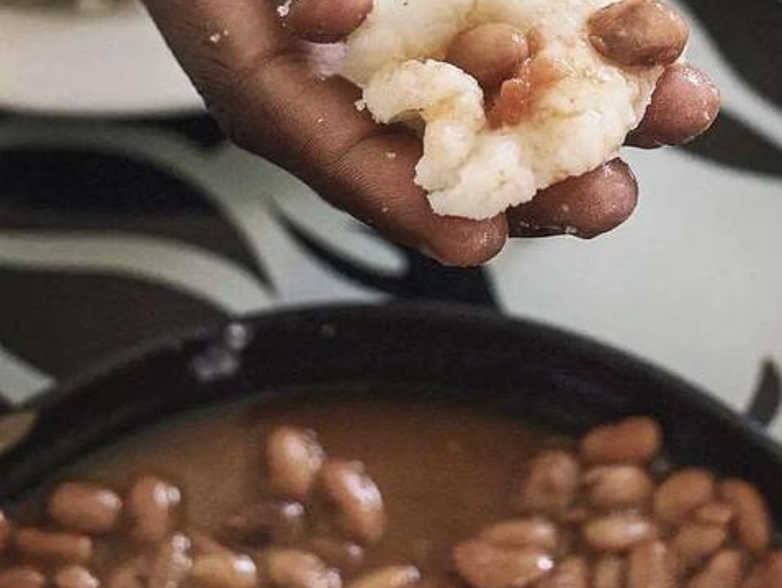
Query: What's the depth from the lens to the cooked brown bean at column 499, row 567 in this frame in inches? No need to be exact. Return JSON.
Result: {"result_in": 18}
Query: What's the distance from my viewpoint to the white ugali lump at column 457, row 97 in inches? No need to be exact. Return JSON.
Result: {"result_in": 15}
